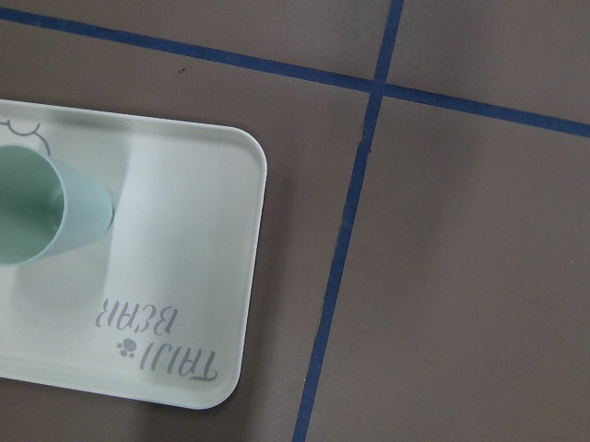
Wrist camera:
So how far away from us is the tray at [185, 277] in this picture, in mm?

I'd estimate 345 mm.

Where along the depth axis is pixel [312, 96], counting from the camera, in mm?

345 mm, roughly.

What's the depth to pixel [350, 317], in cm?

Approximately 34.0 cm.

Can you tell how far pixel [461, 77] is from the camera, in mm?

The camera is 340 mm from pixel [461, 77].

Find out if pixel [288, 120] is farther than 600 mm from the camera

No

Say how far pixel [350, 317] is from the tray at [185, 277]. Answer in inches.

Around 5.4 in, point to point.

